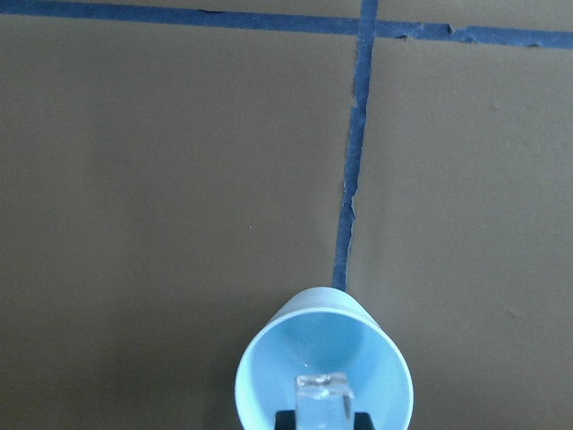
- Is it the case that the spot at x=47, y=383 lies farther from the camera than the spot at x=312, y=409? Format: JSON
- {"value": true}
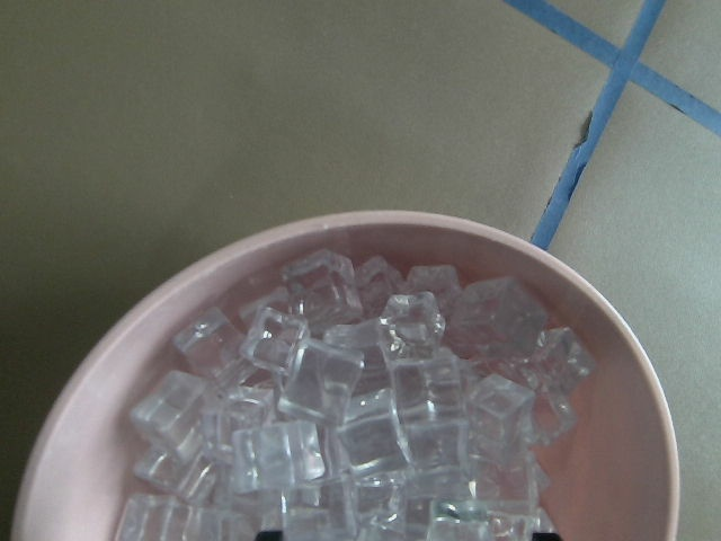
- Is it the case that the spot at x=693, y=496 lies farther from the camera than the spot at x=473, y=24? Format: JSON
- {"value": true}
